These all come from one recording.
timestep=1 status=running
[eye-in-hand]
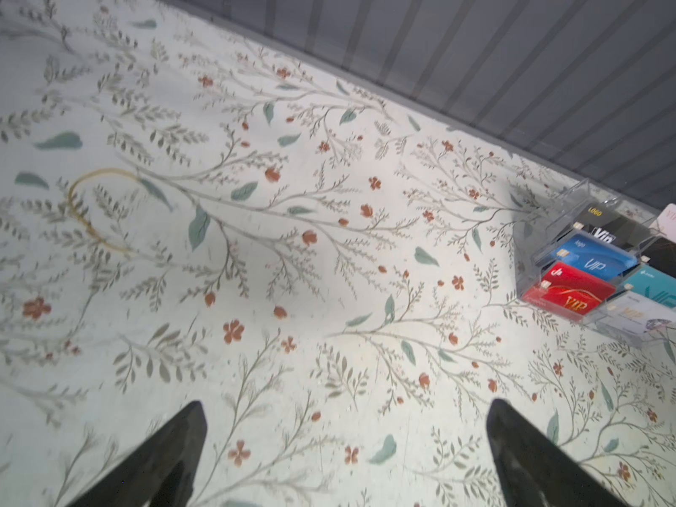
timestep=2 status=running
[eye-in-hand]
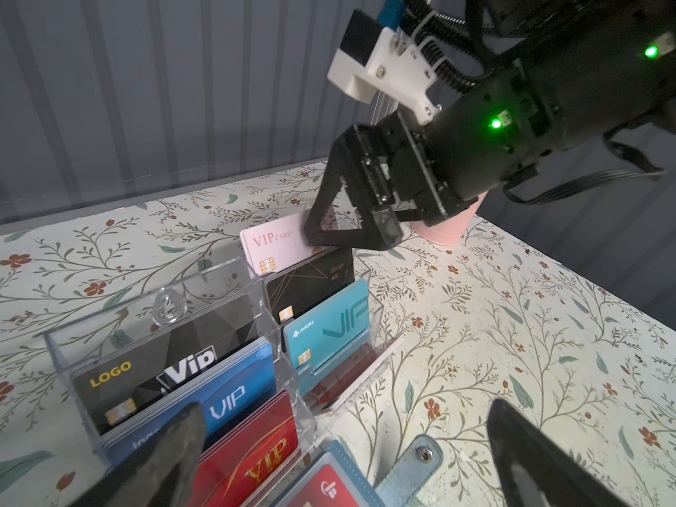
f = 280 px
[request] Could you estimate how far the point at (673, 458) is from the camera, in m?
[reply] 0.270
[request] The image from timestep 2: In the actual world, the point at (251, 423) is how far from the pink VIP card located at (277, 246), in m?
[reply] 0.109
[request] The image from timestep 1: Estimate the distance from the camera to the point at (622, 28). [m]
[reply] 0.332
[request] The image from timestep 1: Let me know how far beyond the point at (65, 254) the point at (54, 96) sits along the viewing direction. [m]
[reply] 0.043
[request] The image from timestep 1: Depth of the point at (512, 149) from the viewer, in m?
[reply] 0.448
